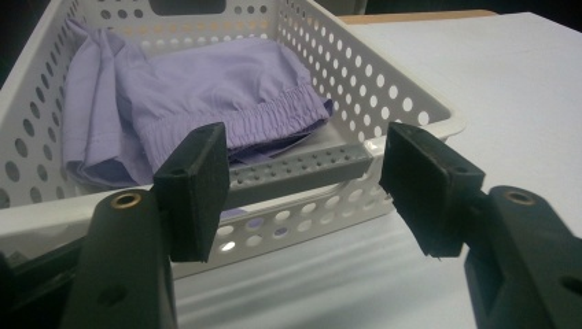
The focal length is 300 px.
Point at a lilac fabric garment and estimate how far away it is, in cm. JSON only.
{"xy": [235, 82], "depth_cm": 26.3}
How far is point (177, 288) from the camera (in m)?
0.161
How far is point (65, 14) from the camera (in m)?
0.227
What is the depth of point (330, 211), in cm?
17.0
